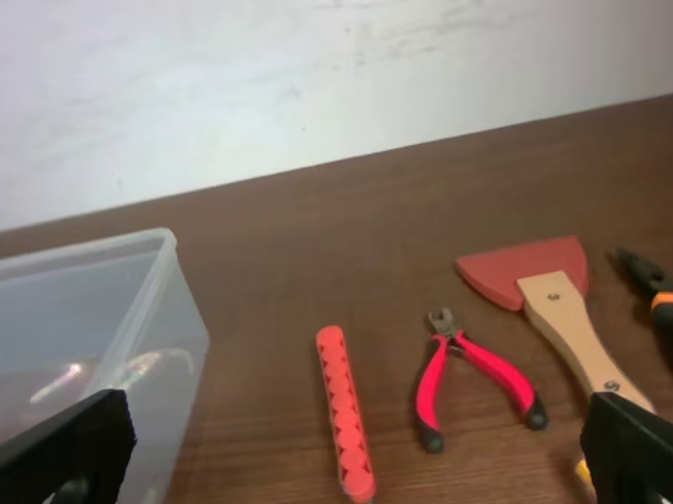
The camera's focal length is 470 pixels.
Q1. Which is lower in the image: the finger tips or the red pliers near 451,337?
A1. The finger tips are lower in the image.

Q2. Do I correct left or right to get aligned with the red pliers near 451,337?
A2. It's right for the red pliers near 451,337.

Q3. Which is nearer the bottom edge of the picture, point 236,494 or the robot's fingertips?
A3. Point 236,494 is closer to the bottom edge than the robot's fingertips.

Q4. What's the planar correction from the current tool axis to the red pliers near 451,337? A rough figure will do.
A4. Move the gripper 3in to the right and 5in down.

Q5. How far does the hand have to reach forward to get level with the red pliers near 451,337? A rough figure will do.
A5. Close to 7in.

